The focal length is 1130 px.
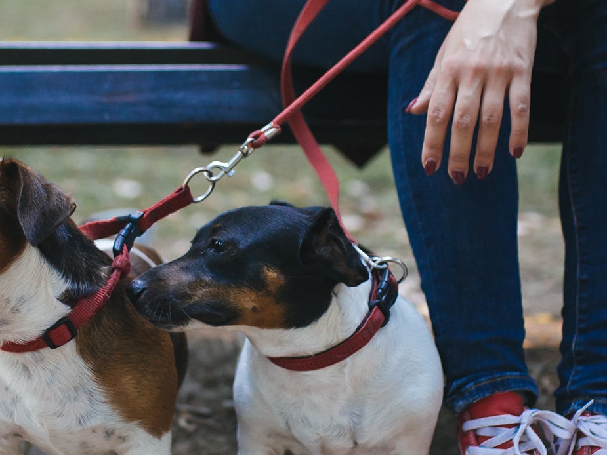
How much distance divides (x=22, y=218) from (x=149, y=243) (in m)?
1.23

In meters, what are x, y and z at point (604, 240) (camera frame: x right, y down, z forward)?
(0.62, 0.03, 2.27)

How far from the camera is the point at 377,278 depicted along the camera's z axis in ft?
7.72

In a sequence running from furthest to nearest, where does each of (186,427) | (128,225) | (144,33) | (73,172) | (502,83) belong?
(144,33) → (73,172) → (186,427) → (128,225) → (502,83)

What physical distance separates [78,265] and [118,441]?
363 millimetres

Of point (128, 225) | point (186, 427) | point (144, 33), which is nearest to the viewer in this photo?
point (128, 225)

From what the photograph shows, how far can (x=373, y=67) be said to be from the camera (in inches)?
105

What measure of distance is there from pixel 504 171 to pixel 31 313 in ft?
3.16

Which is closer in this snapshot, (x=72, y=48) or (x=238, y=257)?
(x=238, y=257)

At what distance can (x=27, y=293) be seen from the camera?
87.6 inches

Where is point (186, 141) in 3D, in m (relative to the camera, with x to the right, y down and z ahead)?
(-0.30, -0.22, 2.95)

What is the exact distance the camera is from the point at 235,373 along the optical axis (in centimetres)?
300

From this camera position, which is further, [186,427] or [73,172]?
[73,172]

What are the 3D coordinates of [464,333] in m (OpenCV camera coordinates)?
(0.33, 0.22, 2.28)

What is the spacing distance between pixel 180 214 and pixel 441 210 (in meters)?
2.86

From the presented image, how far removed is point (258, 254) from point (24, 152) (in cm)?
455

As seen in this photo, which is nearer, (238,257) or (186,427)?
(238,257)

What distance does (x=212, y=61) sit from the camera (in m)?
2.91

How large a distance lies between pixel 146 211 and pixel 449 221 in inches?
25.0

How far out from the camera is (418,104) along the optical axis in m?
2.11

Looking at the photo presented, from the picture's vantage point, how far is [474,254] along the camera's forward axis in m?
2.24

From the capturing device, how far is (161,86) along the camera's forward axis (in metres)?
2.81

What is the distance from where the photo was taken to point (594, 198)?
2290 millimetres
